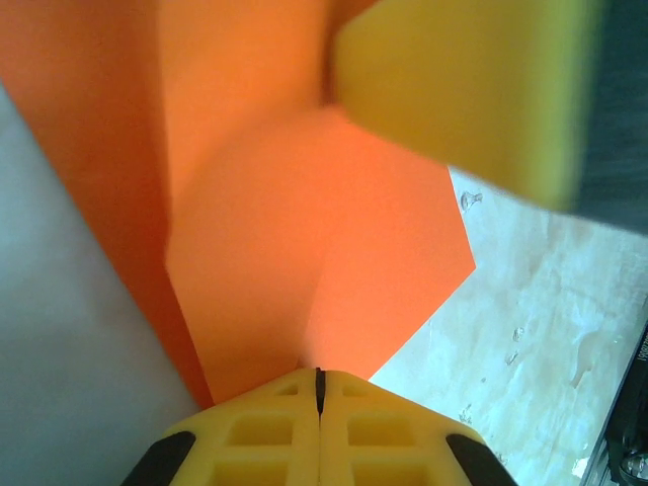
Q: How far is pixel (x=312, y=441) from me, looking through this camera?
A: 6.2 cm
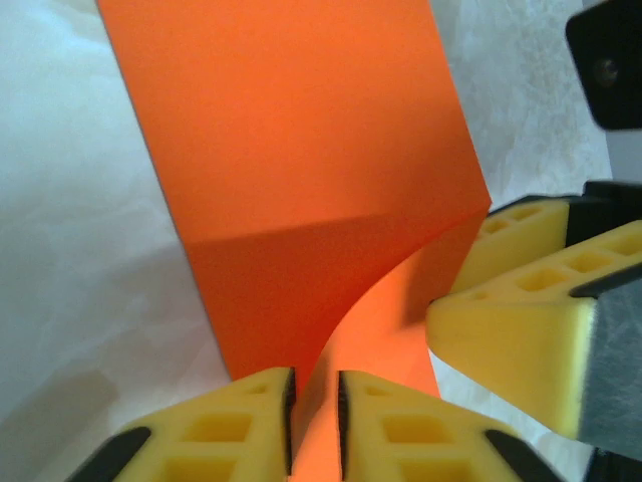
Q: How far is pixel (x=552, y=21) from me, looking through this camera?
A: 35.9 cm
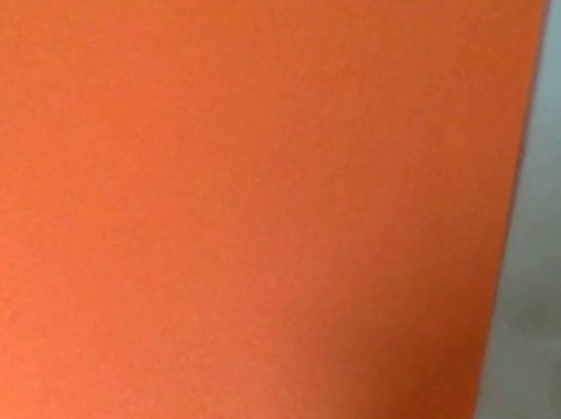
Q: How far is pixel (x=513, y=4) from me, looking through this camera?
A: 7.4 cm
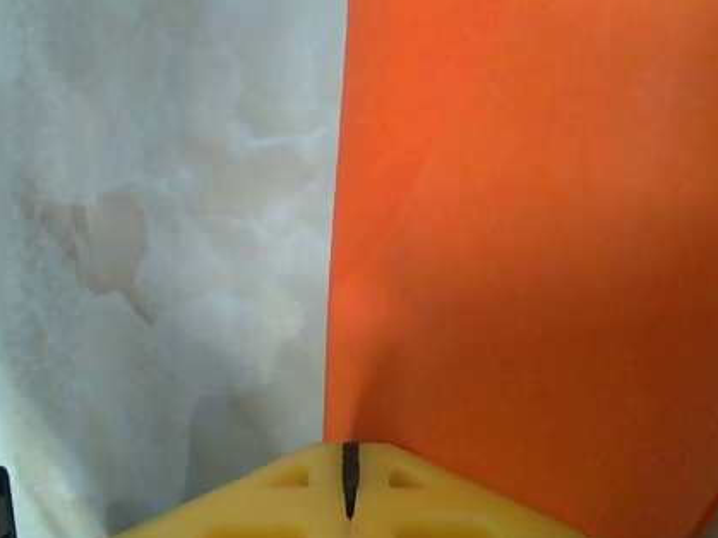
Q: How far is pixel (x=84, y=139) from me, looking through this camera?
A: 15.7 cm
